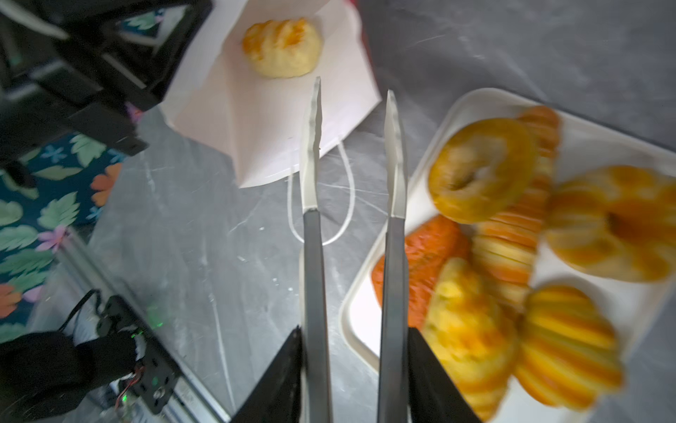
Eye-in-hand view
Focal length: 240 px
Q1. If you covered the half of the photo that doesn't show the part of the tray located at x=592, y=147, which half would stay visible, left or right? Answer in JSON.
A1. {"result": "right"}

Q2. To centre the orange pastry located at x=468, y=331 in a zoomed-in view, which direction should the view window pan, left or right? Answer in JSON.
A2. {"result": "right"}

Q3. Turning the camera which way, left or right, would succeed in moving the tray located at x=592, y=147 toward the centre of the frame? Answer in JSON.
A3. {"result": "right"}

